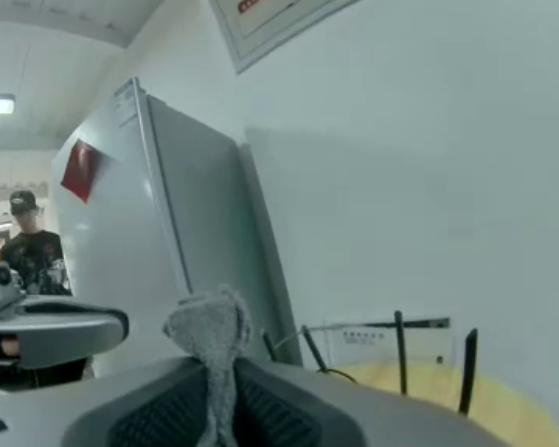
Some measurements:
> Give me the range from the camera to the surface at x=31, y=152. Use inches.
73.1 inches
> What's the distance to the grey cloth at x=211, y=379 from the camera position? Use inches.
3.4 inches
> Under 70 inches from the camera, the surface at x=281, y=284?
Yes
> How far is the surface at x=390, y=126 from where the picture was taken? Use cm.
51.5 centimeters
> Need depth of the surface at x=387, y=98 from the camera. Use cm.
51.0 centimeters
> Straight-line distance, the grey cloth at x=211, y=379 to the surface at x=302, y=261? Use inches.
22.5 inches
